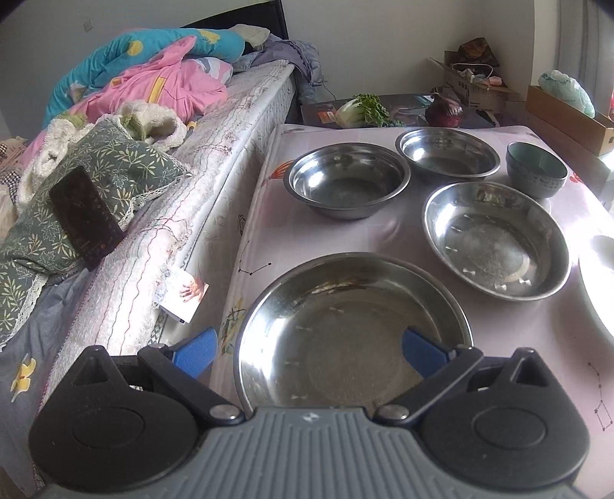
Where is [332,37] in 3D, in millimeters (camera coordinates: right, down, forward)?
(147, -1421, 1387)

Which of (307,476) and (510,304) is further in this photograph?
(510,304)

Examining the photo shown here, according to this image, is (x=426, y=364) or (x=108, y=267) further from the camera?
(x=108, y=267)

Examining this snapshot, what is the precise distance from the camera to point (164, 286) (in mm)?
294

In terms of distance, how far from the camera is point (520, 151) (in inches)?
14.06

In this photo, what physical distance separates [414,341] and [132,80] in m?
0.860

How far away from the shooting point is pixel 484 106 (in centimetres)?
127.1

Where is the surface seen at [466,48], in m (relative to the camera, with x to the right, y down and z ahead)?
(1.000, -1.363, 1.224)

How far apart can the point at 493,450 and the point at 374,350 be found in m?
0.211

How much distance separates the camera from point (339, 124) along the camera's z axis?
652mm

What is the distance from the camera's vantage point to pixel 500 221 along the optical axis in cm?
31.9

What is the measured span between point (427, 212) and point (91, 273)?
0.447m

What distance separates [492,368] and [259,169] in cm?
75.1

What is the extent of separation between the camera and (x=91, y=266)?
1.084ft

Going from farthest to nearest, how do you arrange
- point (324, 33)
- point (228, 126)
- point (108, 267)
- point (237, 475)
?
point (324, 33), point (228, 126), point (108, 267), point (237, 475)

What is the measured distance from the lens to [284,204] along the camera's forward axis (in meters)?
0.412

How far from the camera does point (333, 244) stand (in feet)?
1.125

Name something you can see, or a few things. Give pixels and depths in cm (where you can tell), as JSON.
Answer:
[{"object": "dark phone", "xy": [86, 216], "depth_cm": 33.6}, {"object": "teal ceramic bowl", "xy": [535, 169]}, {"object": "bed", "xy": [215, 161], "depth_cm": 46.1}]
